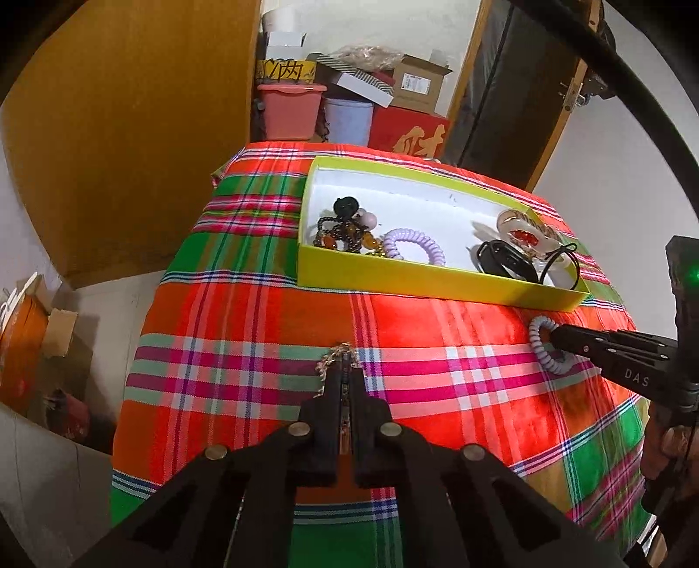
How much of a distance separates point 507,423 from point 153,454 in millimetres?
202

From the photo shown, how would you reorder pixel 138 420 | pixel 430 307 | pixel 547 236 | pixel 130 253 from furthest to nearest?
pixel 130 253, pixel 547 236, pixel 430 307, pixel 138 420

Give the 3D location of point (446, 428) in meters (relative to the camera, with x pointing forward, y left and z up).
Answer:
(0.130, -0.055, -0.069)

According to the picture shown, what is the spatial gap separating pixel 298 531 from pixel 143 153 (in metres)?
0.77

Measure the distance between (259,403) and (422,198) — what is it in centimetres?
26.3

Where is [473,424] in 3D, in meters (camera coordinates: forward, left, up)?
(0.133, -0.074, -0.070)

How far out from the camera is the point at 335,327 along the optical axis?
160 millimetres

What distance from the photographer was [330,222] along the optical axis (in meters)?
0.20

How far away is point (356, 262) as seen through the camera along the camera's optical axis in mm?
158

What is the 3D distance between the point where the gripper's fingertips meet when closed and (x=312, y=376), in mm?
20

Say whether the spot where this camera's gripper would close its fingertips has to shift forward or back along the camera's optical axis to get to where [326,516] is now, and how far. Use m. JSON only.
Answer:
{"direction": "back", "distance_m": 0.035}

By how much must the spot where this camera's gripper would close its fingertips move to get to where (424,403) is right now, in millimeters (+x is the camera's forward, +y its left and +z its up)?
(8, -44, -20)

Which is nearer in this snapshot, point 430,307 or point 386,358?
point 386,358

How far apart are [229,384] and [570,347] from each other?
24.2 cm

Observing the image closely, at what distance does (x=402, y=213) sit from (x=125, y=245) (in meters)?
0.85

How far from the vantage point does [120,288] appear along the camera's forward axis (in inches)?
27.57

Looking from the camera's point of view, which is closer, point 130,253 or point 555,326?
point 555,326

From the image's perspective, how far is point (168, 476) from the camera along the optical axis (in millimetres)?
89

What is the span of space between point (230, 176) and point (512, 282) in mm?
298

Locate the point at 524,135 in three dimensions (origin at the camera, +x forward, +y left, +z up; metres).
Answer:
(1.366, -1.315, 1.252)

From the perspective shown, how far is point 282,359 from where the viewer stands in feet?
0.46

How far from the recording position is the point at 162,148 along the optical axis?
1.504 feet

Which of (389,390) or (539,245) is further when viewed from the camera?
(539,245)

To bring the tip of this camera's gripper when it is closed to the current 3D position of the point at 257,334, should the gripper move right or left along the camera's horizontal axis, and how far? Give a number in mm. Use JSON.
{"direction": "left", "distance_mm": 51}

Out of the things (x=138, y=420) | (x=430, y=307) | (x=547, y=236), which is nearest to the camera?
(x=138, y=420)

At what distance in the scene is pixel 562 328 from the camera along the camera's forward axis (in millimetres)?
172

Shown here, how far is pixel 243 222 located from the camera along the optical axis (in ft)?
0.68
